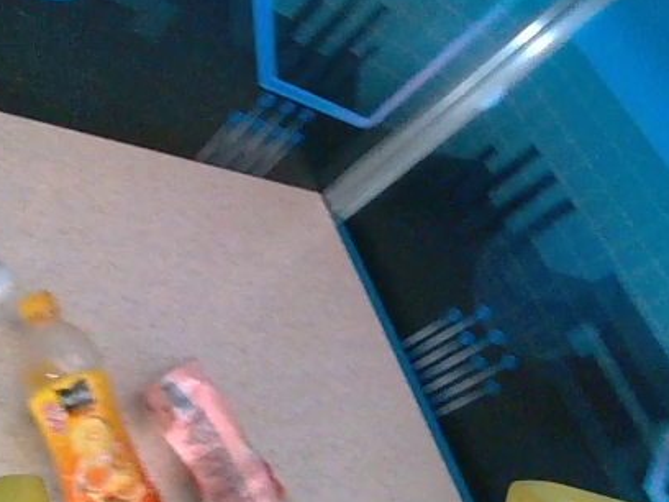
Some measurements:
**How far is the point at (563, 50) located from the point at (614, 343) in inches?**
14.8 inches

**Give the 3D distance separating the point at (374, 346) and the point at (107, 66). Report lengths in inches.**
19.6 inches

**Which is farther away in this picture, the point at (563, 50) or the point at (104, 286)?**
the point at (563, 50)

